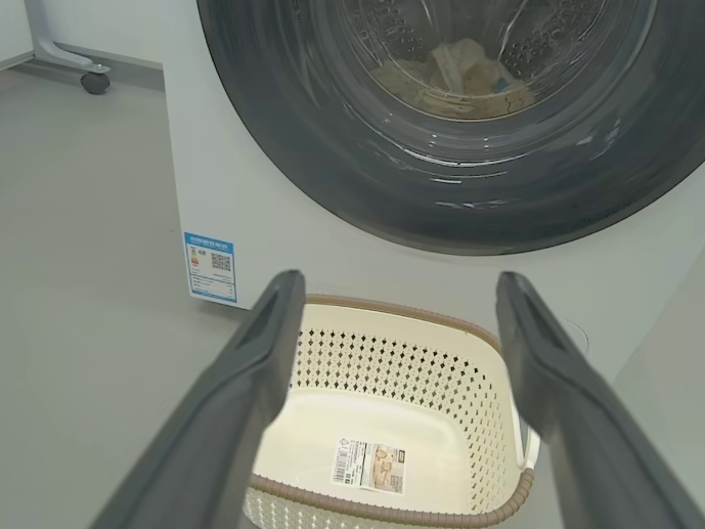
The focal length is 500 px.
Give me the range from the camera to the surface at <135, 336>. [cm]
I'd estimate 69.9 cm.
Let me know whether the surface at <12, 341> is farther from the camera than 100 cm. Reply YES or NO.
NO
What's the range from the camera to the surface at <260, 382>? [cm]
Somewhere near 8.7 cm.
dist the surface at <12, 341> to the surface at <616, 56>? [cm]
76.7 cm or so.
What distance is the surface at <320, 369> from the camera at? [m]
It's roughly 0.623 m from the lens.
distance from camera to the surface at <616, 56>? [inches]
Approximately 16.1 in.
